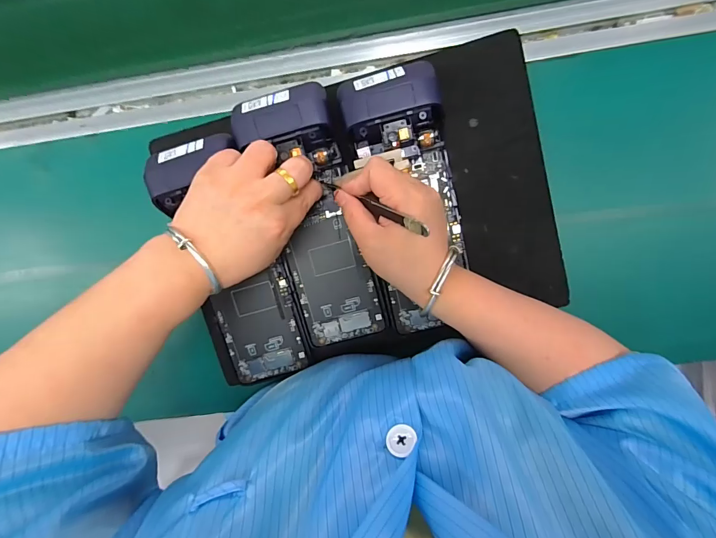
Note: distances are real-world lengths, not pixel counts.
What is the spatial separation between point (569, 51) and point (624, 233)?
0.179 meters

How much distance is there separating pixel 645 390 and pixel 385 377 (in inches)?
6.90

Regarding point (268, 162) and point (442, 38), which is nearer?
point (268, 162)

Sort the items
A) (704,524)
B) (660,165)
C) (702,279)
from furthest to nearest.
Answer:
(660,165) > (702,279) > (704,524)

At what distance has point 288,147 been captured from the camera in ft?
0.981

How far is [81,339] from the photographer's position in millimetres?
236

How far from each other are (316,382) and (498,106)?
0.932 ft

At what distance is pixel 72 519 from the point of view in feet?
0.702

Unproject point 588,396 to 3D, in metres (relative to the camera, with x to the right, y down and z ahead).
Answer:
(0.165, 0.091, 0.253)

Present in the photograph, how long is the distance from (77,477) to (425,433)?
0.229m

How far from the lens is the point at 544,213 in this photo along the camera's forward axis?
0.337m

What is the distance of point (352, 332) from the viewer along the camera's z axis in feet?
1.155

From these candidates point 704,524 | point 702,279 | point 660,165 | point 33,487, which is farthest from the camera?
point 660,165

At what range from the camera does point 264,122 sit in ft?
0.962

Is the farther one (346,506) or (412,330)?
(412,330)

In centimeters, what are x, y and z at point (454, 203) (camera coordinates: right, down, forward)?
(8.7, -5.9, 32.8)

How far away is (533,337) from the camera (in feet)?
0.891

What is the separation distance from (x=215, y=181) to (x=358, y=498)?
22.5 centimetres

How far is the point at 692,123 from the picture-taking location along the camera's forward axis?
30.1 cm

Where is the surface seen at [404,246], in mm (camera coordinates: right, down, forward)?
(35, -17, 267)

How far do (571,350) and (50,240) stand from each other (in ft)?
4.056

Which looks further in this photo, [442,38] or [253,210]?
[442,38]

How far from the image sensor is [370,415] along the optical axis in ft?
0.790
